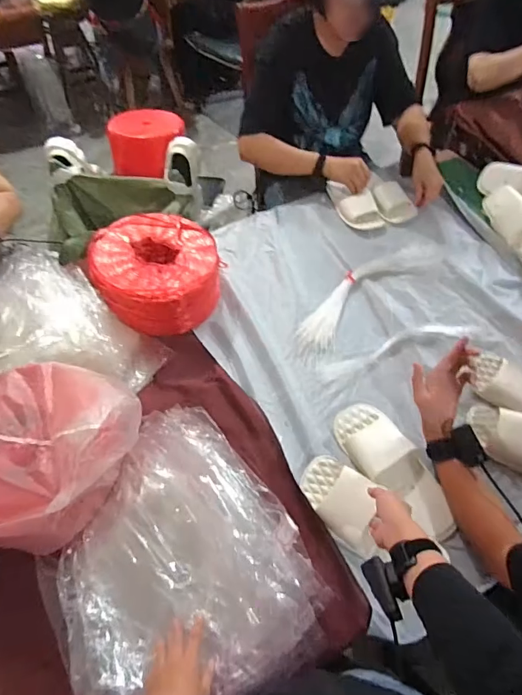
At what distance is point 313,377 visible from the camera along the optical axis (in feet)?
2.85

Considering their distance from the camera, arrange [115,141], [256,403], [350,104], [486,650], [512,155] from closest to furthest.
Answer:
[486,650]
[256,403]
[512,155]
[350,104]
[115,141]

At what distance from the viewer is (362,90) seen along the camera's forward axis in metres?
1.19

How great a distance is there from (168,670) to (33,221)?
2038 mm

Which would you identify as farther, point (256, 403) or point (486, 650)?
point (256, 403)

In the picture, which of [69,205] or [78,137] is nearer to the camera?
[69,205]

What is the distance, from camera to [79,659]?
0.58m

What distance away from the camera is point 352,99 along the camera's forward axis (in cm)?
119.6

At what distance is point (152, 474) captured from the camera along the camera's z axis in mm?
740

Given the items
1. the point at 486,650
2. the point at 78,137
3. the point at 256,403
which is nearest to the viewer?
the point at 486,650

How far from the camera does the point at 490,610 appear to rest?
0.41 meters

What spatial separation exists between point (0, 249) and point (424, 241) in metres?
1.05

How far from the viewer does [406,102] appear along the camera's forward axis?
1244 millimetres

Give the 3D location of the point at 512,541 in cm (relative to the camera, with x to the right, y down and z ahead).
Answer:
(39.5, 30.5, 66.7)

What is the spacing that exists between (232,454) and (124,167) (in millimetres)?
1060

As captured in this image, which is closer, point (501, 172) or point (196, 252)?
point (196, 252)

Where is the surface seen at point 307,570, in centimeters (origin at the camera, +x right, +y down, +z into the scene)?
(6.9, 32.8, 62.4)

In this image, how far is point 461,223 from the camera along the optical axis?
105.2cm

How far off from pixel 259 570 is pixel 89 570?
0.856 feet

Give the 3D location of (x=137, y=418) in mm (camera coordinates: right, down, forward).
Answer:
(-207, 119, 712)

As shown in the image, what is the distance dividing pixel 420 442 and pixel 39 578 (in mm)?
667

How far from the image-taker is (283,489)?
0.74 m

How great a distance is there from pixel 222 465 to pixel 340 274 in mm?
523
